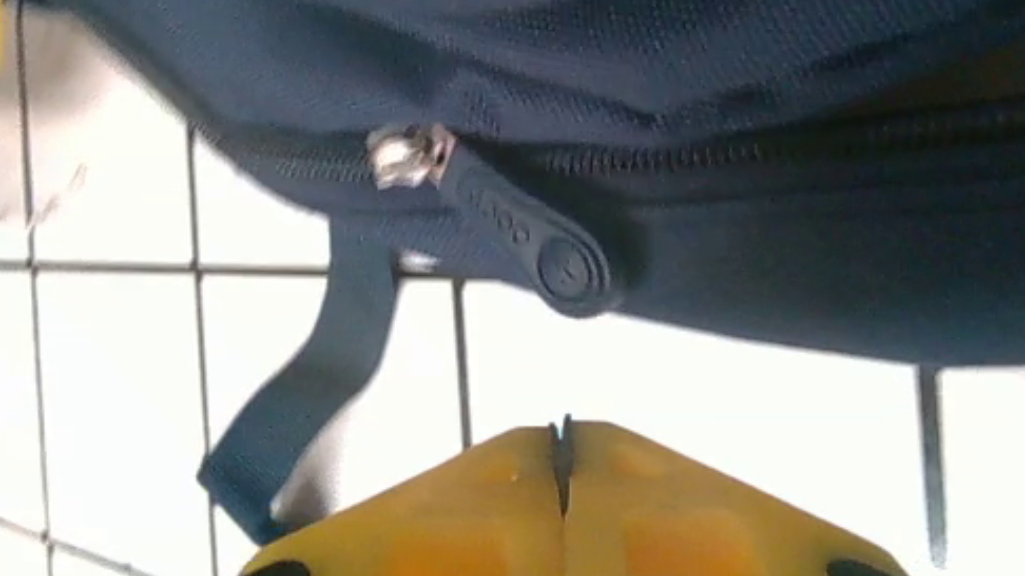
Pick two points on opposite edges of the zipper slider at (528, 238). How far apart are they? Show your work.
Physical size ≈ 5.0 cm
Edges: (376, 133), (619, 301)
Size in the image = √((619 − 376)² + (301 − 133)²) = 295 px
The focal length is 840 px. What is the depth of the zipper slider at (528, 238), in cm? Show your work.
Distance = focal length × physical size / size in the image = 840 × 5.0 / 295 = 14.2 cm
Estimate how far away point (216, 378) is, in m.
0.244
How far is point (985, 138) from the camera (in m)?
0.112
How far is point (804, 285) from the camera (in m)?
0.121
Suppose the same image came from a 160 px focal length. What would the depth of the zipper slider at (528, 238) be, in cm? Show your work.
Distance = focal length × physical size / size in the image = 160 × 5.0 / 295 = 2.7 cm
